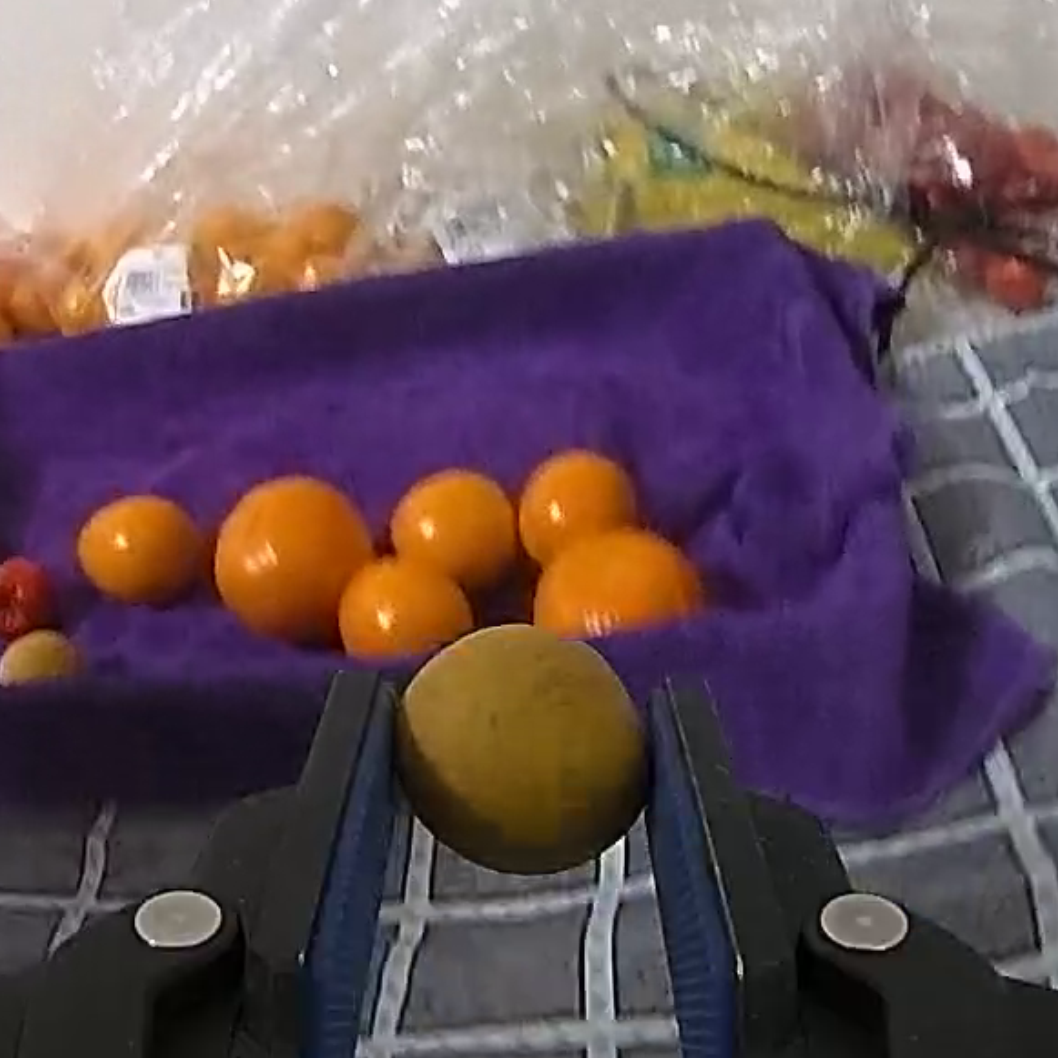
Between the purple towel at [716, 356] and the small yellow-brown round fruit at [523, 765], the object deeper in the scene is the purple towel.
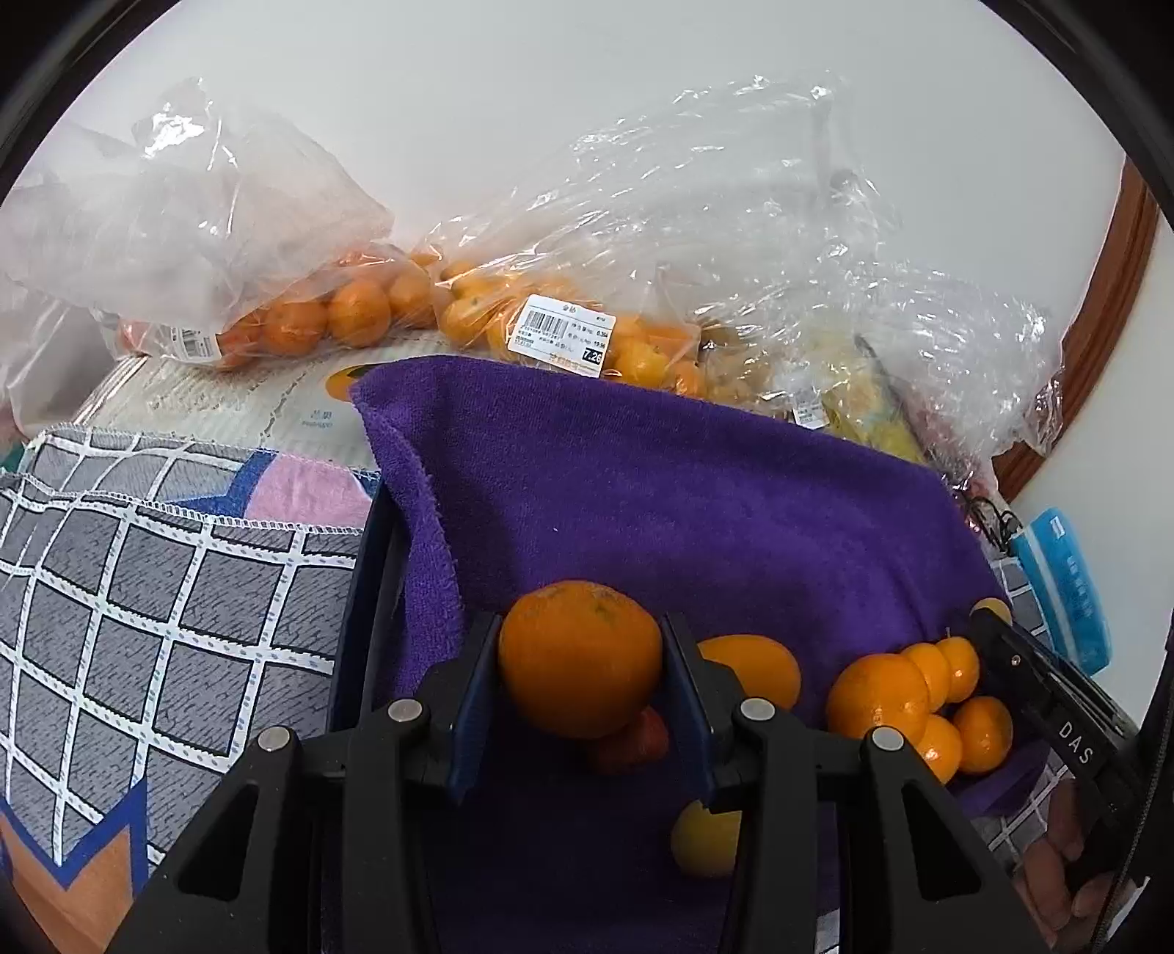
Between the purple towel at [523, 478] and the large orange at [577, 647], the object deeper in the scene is the purple towel.
